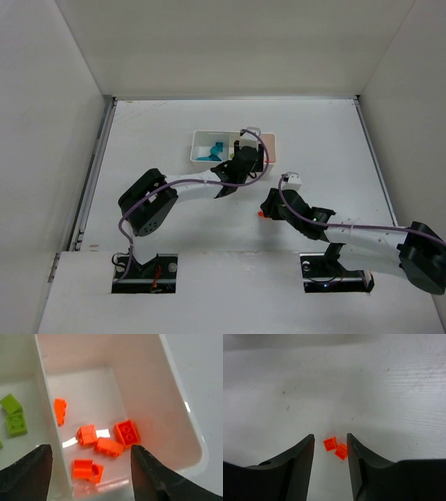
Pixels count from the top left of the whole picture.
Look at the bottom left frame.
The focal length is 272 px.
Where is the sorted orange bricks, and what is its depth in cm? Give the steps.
Pixel: (126, 432)
Opposite edges: (116, 437), (137, 430)
Apparent size = sqrt((137 - 116)**2 + (437 - 430)**2) = 22 px
Real size ~ 2.1 cm
Depth = focal length * real size / apparent size = 272 * 2.1 / 22 = 26.0 cm
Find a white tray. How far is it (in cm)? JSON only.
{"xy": [177, 400], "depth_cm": 19.1}
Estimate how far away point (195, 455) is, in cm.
18.3
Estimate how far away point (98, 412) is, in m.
0.268
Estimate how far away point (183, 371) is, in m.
0.305
